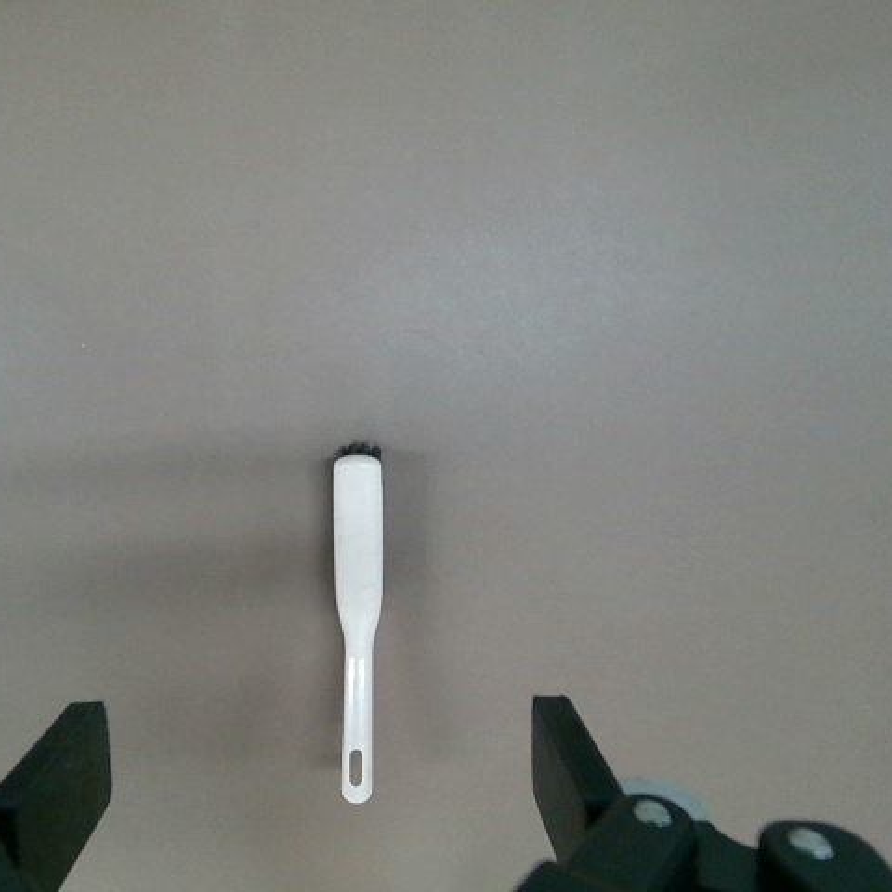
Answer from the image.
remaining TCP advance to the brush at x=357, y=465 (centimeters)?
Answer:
About 41.7 cm.
